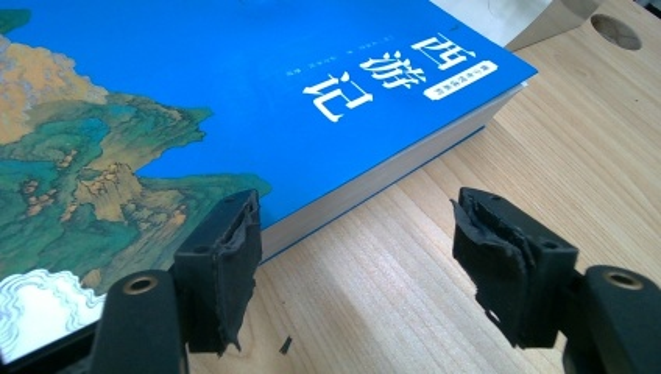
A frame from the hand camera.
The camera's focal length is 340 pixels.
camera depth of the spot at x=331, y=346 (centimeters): 12.5
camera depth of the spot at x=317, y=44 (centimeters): 15.6
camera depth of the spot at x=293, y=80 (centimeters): 14.1
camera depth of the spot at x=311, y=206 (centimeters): 11.7
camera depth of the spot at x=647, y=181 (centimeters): 21.0
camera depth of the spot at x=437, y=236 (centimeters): 15.8
